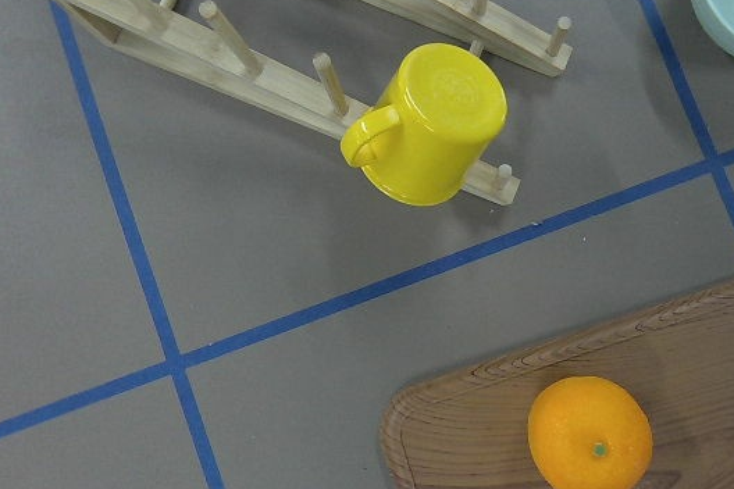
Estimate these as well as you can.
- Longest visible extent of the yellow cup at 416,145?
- 9.3 centimetres
